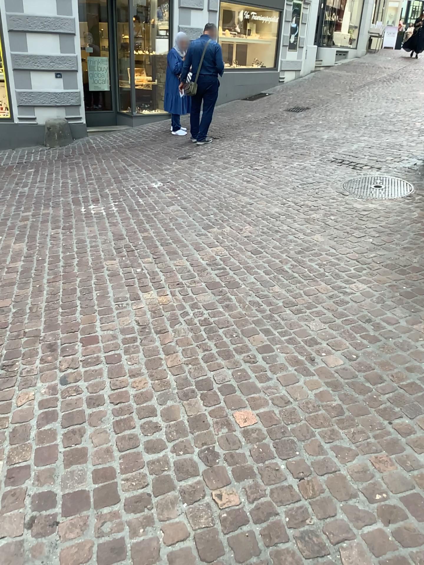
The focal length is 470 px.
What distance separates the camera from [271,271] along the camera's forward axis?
131 inches

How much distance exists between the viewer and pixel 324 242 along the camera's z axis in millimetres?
3750

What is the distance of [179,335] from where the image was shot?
2619 millimetres

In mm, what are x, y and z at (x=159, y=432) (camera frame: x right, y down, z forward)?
(-218, 655, 1970)

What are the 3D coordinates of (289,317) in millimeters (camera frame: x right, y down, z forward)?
(458, 243, 2758)

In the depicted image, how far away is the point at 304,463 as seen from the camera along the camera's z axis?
1781 millimetres

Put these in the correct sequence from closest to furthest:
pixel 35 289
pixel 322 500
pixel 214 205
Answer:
1. pixel 322 500
2. pixel 35 289
3. pixel 214 205

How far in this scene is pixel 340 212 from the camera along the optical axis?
4.37 meters

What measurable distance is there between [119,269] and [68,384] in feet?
4.29

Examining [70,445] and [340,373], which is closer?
[70,445]

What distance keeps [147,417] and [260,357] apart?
0.67m

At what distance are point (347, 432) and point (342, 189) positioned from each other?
3.46 metres

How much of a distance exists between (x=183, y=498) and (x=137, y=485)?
19 cm

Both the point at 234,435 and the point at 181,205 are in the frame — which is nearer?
the point at 234,435

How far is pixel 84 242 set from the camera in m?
3.99

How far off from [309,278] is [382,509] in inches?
70.6

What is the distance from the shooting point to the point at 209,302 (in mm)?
2945

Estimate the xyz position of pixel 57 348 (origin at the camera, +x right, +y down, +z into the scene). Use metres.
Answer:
(-0.83, 0.39, 2.56)

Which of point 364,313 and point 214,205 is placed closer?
point 364,313

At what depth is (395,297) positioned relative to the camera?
2930 mm

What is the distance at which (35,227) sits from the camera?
4.42 m

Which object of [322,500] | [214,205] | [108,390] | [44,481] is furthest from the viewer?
[214,205]

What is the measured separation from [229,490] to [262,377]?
67 centimetres
